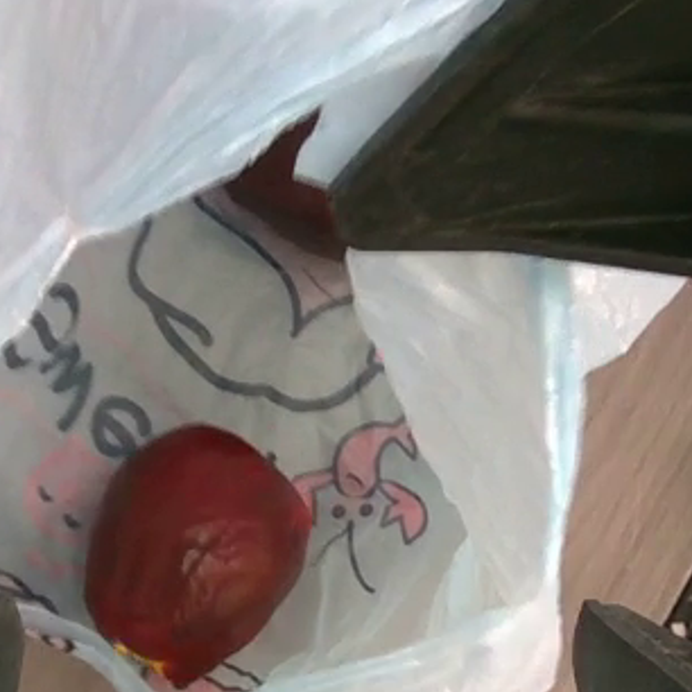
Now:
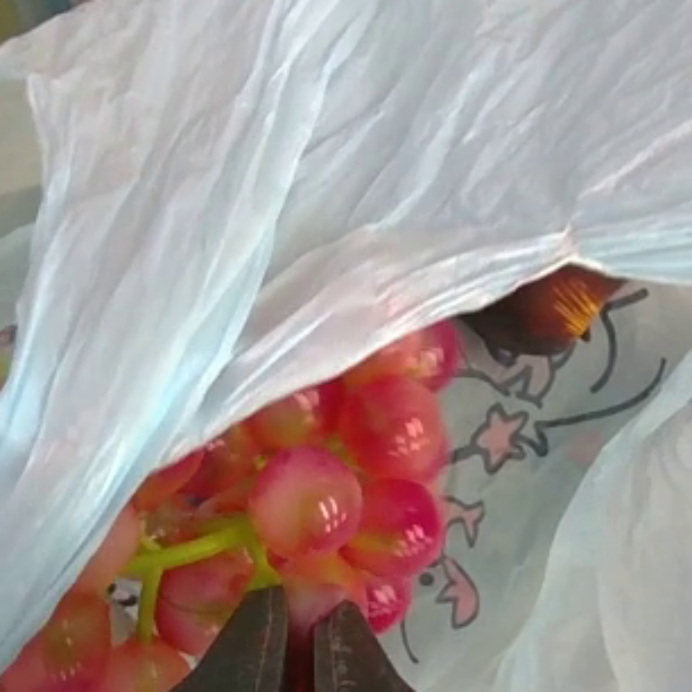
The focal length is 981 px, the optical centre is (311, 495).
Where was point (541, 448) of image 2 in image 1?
hidden
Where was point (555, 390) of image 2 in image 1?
hidden
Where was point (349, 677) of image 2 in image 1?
on the gripper
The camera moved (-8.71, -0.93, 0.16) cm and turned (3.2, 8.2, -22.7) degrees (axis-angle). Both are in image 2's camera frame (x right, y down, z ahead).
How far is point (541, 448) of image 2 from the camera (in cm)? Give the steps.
In image 1: hidden, so can't triangulate
Depth by eye ≈ 44.9 cm
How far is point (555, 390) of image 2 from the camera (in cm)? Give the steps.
In image 1: hidden, so can't triangulate
Depth by eye ≈ 45.3 cm
